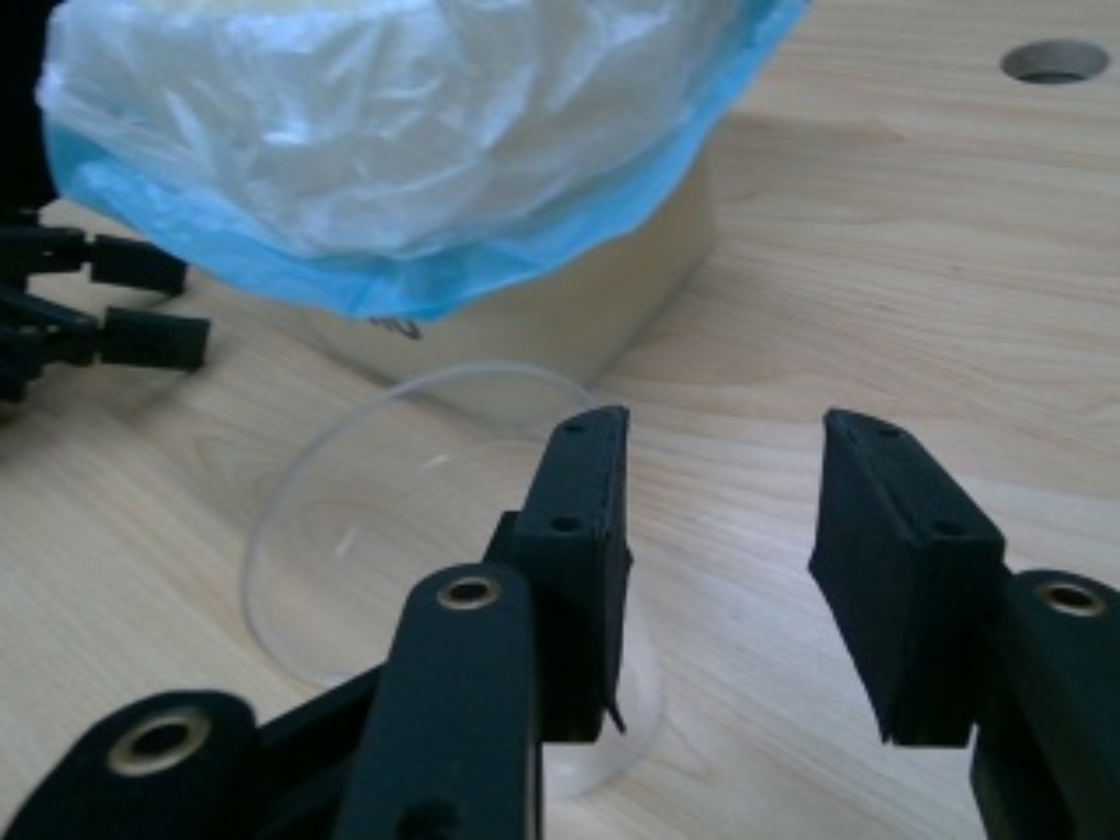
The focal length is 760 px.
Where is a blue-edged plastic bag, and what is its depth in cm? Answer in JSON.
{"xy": [376, 152], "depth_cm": 17.2}
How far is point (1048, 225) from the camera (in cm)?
29.8
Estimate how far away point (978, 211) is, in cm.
31.2
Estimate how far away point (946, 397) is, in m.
0.25
